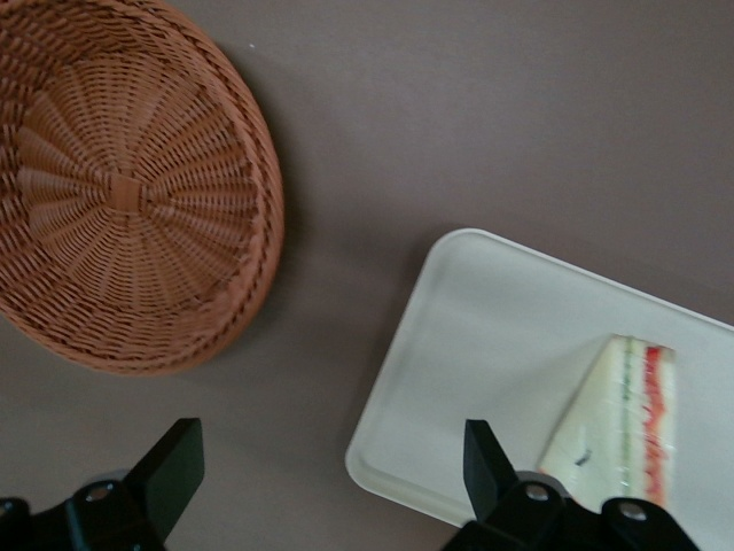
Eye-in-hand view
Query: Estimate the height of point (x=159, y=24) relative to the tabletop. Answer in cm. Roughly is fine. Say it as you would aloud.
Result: six centimetres
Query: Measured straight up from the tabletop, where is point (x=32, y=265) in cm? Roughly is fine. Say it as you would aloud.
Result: two centimetres
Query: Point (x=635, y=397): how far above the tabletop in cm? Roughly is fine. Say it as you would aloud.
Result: four centimetres
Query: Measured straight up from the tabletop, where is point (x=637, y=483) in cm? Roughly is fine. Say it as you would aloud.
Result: eight centimetres
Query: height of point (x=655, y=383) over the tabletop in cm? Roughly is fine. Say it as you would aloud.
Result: three centimetres
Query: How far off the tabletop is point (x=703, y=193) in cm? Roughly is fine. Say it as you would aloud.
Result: zero centimetres
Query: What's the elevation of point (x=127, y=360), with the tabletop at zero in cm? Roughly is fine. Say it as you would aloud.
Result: five centimetres
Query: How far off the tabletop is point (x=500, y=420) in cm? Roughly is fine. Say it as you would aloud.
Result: zero centimetres
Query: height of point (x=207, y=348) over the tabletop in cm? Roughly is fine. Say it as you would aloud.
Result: five centimetres
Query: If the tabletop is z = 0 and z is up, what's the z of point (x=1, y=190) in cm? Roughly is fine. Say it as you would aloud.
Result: two centimetres
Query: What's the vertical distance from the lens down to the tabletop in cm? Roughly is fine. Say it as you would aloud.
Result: thirty-six centimetres
